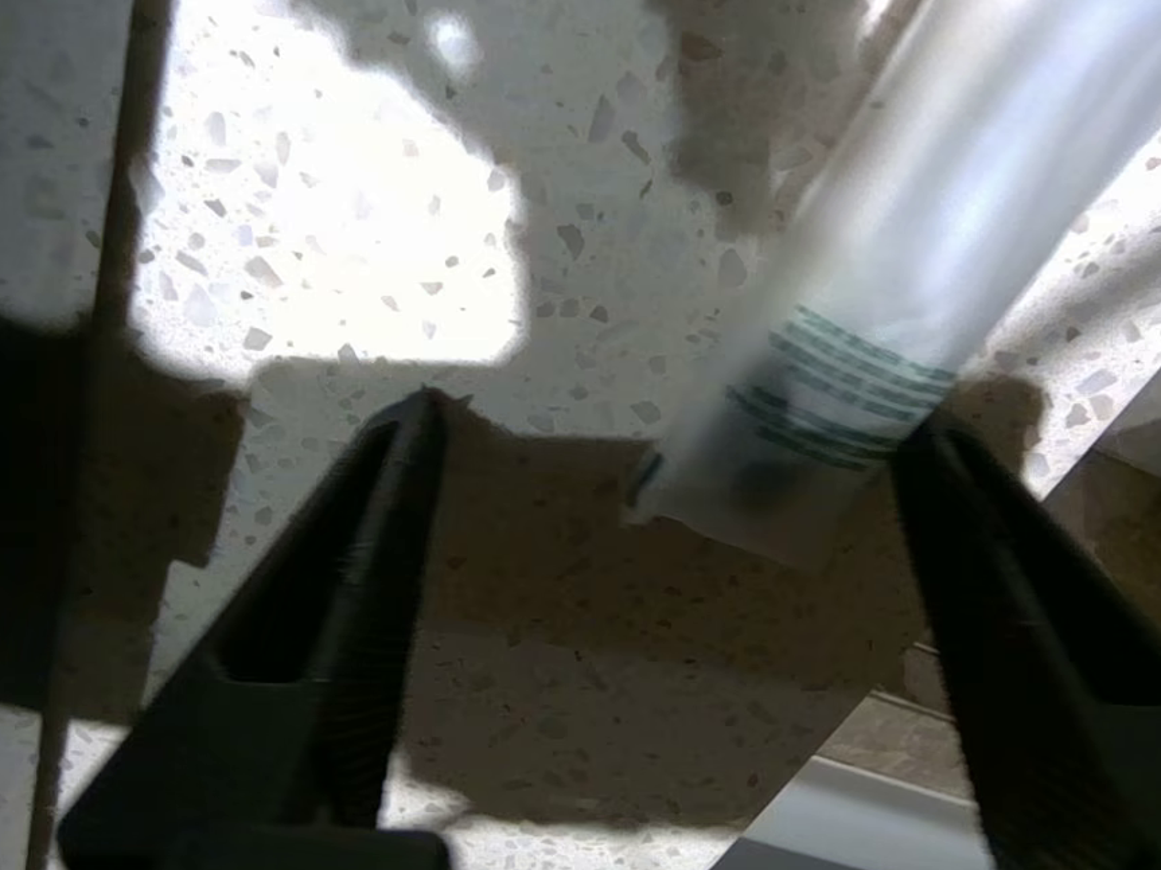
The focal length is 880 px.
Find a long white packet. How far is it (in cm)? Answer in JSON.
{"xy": [1047, 62], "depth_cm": 8.8}
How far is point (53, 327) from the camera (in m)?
0.12
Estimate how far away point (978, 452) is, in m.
0.11
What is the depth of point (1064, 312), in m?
0.11
